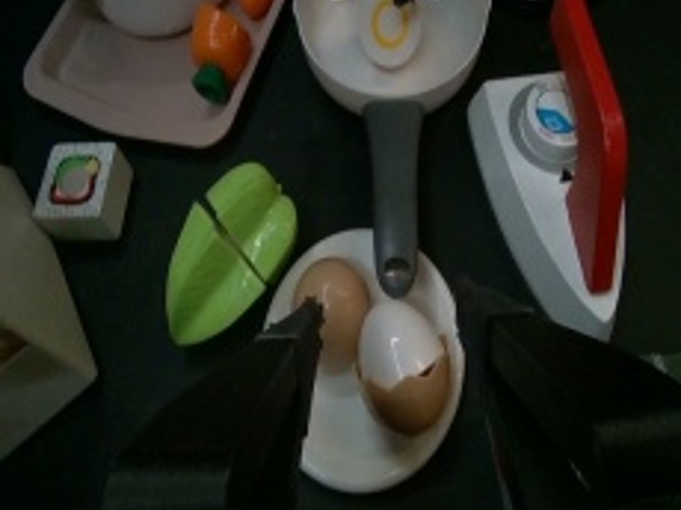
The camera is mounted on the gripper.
<question>Could you figure out which of the pink tray near (105, 69) and the white plate near (333, 443) is farther away? Answer in a sentence.</question>
<answer>It would be the pink tray.</answer>
<question>How wide is the green leaf near (232, 256), so I know how far to open the claw in centimeters? Tell me briefly.</question>
<answer>roughly 5.0 cm</answer>
<question>Estimate the camera's range to the red toy iron near (581, 137). In centimeters, please. Tell me briefly.</question>
<answer>Approximately 21.9 cm.</answer>
